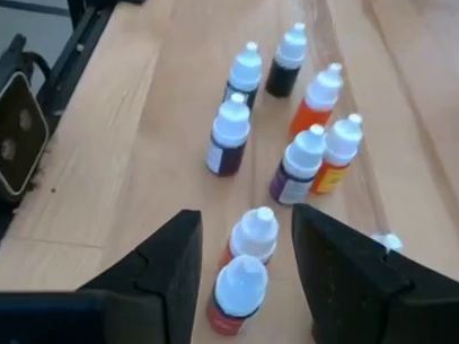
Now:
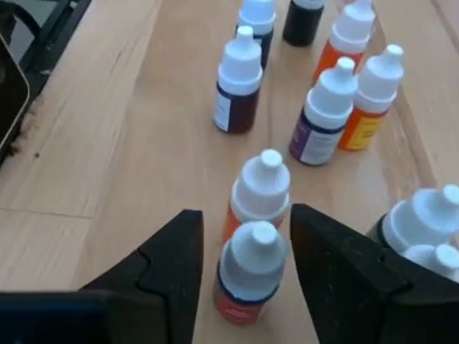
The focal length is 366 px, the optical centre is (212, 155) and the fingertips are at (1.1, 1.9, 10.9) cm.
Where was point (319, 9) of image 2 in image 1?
[297, 68]
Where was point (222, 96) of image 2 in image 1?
[215, 146]
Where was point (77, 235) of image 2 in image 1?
[91, 262]
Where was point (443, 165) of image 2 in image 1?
[393, 206]
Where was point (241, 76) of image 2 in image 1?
[232, 132]
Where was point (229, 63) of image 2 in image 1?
[222, 121]
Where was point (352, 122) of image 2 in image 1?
[321, 172]
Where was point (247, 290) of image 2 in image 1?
[235, 308]
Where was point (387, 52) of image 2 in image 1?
[349, 119]
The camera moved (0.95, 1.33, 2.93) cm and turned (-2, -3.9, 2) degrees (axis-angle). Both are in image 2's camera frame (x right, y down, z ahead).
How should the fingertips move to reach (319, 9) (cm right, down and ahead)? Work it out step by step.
Match in image 1: (297, 68)
Lens distortion: small
Corrected for the turn = (297, 68) rotated by (2, 3.9, -2) degrees = (321, 49)
Parallax in y = 49 - 9 = 40 px
Pixels from centre = 49 - 155 = -106 px
Depth = (focal length * move down - pixels from centre * move ahead) / parallax = (366 * 1.33 - (-106) * 2.93) / 40 = (486.78 - (-310.58)) / 40 = 797.36 / 40 = 19.9 cm
Right of the camera = (x - centre x) * depth / focal length = (319 - 212) * 19.9 / 366 = 5.8 cm
Down from the camera = (y - centre y) * depth / focal length = (9 - 155) * 19.9 / 366 = -7.9 cm
From the fingertips = (right, down, depth) - fingertips = (5.8, -7.9, 19.9) - (1.1, 1.9, 10.9) = (4.7, -9.8, 9.0) cm
Between the fingers? no
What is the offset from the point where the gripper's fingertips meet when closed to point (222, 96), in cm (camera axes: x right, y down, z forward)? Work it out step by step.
Match in image 1: (215, 146)
Lens distortion: small
Corrected for the turn = (215, 146) rotated by (2, 3.9, -2) degrees = (239, 133)
Parallax in y = 133 - 96 = 37 px
Pixels from centre = 133 - 155 = -22 px
Depth = (focal length * move down - pixels from centre * move ahead) / parallax = (366 * 1.33 - (-22) * 2.93) / 37 = (486.78 - (-64.46)) / 37 = 551.24 / 37 = 14.9 cm
Right of the camera = (x - centre x) * depth / focal length = (222 - 212) * 14.9 / 366 = 0.4 cm
Down from the camera = (y - centre y) * depth / focal length = (96 - 155) * 14.9 / 366 = -2.4 cm
From the fingertips = (right, down, depth) - fingertips = (0.4, -2.4, 14.9) - (1.1, 1.9, 10.9) = (-0.7, -4.3, 4.0) cm
Between the fingers? no
